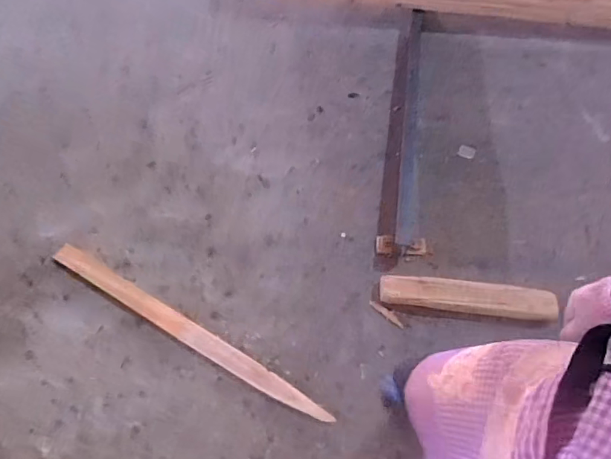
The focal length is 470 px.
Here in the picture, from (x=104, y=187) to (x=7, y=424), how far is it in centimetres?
69.7

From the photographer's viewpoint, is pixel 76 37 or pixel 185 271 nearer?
pixel 185 271

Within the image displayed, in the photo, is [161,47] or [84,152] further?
[161,47]

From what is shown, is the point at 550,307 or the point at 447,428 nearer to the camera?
the point at 447,428

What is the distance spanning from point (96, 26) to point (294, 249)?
3.646 feet

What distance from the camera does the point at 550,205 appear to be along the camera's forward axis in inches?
61.26

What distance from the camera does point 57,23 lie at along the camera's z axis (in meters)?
1.766

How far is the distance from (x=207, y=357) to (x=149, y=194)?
56.1 centimetres

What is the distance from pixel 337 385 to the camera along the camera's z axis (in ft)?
4.103

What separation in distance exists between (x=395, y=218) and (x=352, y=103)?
482 millimetres

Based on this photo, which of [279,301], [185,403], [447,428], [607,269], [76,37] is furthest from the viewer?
[76,37]

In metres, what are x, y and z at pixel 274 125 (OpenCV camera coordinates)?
(-0.108, -0.360, 1.639)

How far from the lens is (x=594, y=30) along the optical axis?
5.957 feet

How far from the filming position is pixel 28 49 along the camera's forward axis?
1.777m

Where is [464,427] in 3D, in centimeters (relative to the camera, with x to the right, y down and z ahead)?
(20.3, 25.4, 60.4)

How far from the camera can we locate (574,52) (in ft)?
6.062

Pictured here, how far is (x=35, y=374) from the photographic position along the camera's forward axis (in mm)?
1235

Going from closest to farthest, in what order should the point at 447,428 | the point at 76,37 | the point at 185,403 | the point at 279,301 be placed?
the point at 447,428
the point at 185,403
the point at 279,301
the point at 76,37

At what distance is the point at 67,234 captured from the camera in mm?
1398

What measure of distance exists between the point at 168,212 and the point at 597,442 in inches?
51.97

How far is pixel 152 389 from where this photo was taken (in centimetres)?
122.9

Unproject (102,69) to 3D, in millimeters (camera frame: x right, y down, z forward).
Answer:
(-729, -577, 1699)

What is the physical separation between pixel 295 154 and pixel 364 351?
689mm
